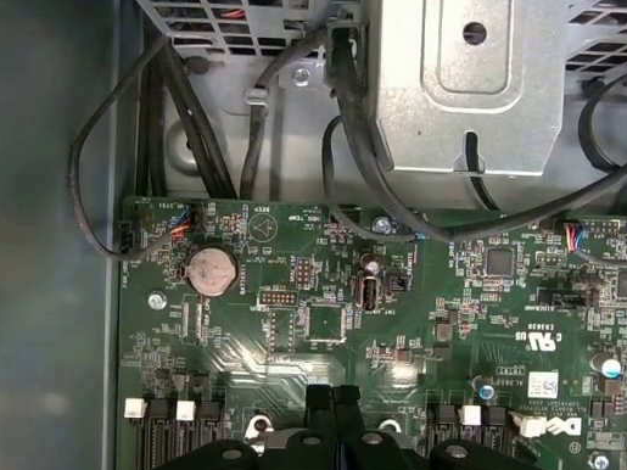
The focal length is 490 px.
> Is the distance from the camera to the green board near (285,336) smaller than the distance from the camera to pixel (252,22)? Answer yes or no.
no
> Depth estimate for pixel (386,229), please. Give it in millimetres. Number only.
207
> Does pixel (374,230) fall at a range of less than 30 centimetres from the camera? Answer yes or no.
yes
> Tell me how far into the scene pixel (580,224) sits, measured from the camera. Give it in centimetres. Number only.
19.1
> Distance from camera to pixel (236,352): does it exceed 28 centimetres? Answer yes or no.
no
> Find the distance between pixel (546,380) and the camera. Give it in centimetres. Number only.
21.3
